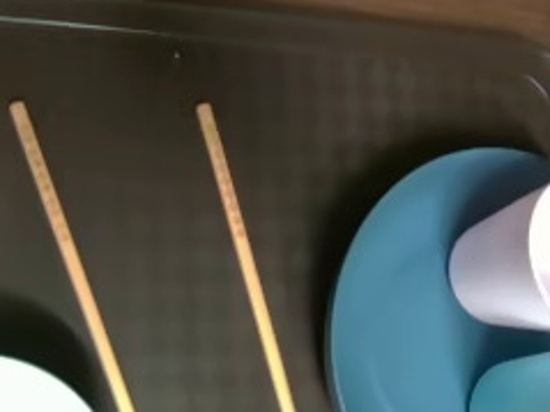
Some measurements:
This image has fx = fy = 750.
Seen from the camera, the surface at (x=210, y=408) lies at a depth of 36 cm.
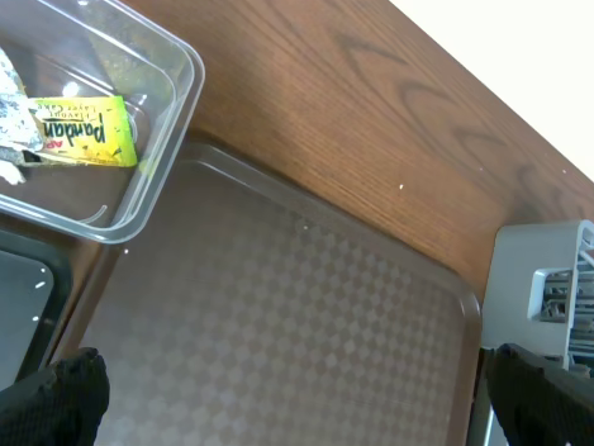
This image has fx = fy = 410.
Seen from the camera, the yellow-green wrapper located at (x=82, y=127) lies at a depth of 30 cm.
